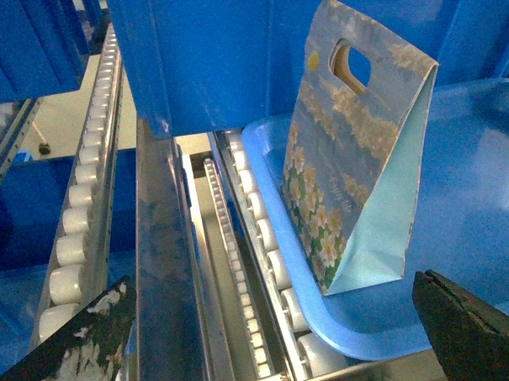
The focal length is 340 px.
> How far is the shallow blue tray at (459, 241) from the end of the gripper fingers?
Close to 23cm.
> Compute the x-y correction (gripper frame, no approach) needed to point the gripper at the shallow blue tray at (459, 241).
Move 16cm to the right and 9cm down.
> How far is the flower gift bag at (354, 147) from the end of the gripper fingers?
Close to 11cm.
